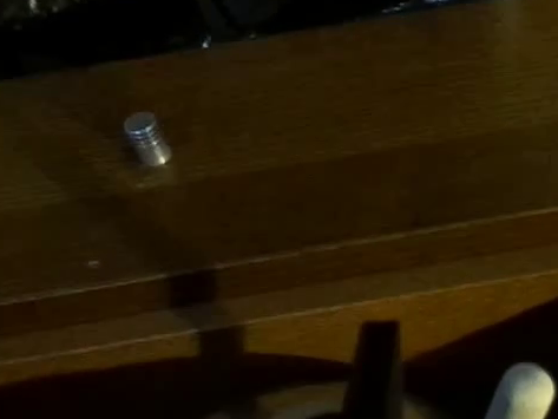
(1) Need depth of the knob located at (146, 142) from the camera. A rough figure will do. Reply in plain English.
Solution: The knob located at (146, 142) has a depth from the camera of 0.33 m.
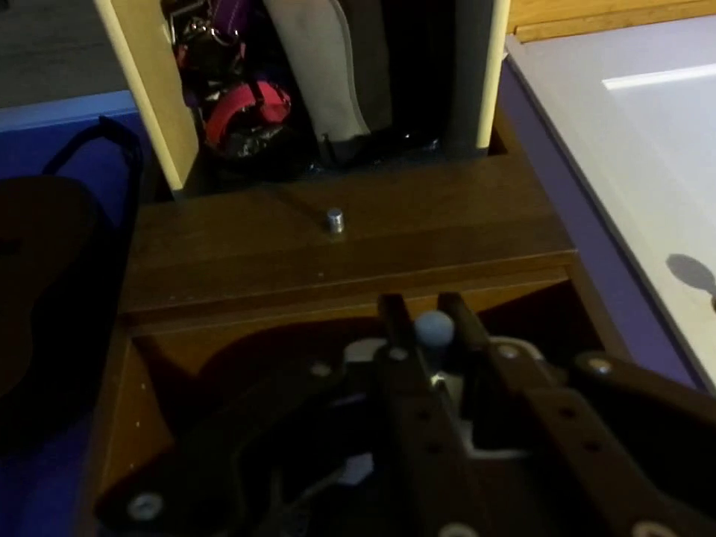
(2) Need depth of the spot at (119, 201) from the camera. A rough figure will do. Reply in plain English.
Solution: The spot at (119, 201) has a depth from the camera of 1.06 m.
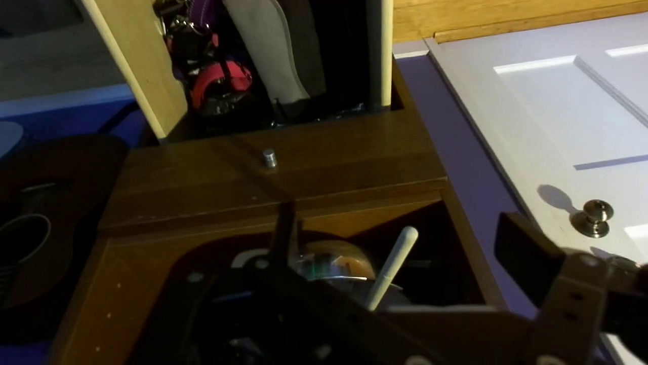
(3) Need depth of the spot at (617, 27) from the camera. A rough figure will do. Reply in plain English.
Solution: The spot at (617, 27) has a depth from the camera of 1.39 m.
